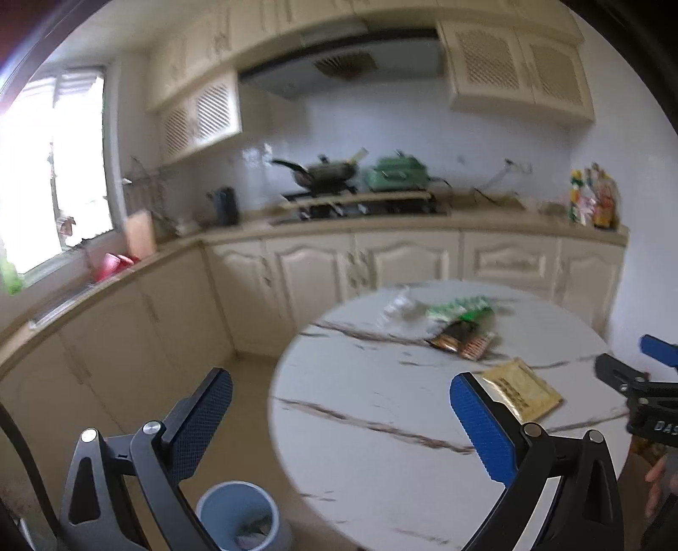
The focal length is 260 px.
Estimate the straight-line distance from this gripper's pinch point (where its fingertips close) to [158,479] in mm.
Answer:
96

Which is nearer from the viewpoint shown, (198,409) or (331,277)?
(198,409)

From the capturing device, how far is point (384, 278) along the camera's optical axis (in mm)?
1213

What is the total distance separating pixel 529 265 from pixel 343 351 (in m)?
1.052

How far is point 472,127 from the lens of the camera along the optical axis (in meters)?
1.250

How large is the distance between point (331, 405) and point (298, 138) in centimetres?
177.7

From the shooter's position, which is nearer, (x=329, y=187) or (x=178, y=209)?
(x=329, y=187)

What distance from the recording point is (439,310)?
16.11 inches

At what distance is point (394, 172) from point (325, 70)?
2.459 ft

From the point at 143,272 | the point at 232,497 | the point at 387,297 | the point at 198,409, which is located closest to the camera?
the point at 198,409

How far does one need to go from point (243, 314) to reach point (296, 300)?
395 millimetres

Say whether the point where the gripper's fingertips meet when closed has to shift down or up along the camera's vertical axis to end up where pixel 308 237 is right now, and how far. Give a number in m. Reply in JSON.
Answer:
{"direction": "up", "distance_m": 0.311}

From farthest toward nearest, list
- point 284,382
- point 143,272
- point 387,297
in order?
point 143,272 → point 387,297 → point 284,382

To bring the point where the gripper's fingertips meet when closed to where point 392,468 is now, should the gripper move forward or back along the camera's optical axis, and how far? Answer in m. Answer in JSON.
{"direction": "forward", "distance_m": 0.061}

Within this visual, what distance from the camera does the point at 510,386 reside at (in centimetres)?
23.9

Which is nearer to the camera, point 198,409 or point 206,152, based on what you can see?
point 198,409

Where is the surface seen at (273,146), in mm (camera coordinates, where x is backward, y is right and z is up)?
(-1646, -450, 1055)

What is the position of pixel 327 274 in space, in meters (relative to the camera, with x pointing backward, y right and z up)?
(-1.288, -0.050, 0.111)

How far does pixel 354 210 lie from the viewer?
118.6cm

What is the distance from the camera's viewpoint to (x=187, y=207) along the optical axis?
1827 mm

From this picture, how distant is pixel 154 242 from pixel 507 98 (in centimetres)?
200.3

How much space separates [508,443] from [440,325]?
1.060 feet

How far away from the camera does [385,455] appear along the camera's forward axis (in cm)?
20.5

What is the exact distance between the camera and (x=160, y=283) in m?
1.125

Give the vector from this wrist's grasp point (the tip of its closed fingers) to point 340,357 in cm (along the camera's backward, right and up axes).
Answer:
(-21.2, 0.2, -4.1)

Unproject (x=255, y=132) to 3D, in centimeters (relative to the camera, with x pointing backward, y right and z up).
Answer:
(-144.3, -52.5, 105.5)

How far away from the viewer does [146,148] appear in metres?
1.378
